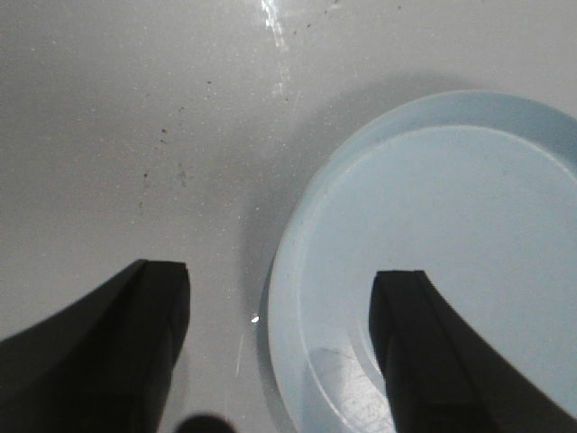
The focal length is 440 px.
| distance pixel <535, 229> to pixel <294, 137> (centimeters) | 12.5 |
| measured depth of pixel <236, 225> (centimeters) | 19.6 |
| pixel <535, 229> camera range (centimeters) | 21.5 |
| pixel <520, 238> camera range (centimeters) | 21.4 |
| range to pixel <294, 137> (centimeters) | 20.2 |
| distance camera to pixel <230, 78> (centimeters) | 20.0 |
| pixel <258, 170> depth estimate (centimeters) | 19.9 |
